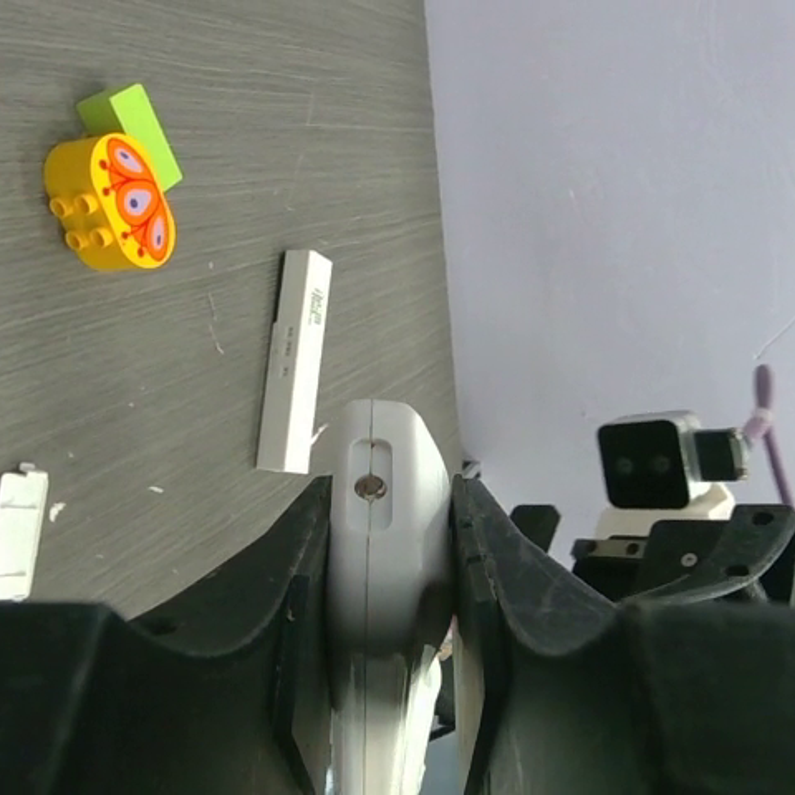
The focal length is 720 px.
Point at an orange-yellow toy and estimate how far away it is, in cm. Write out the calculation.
Pixel: (111, 211)
Endpoints: (92, 137), (125, 269)
Apparent size = sqrt((125 - 92)^2 + (269 - 137)^2) = 136 px
Actual size: about 6.0 cm
Distance from the camera = focal length * actual size / apparent size = 720 * 6.0 / 136 = 31.8 cm
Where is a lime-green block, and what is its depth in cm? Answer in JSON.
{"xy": [116, 111], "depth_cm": 33.5}
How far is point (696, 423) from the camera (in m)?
0.32
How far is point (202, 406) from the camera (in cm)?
43.1
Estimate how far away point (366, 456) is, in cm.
12.1
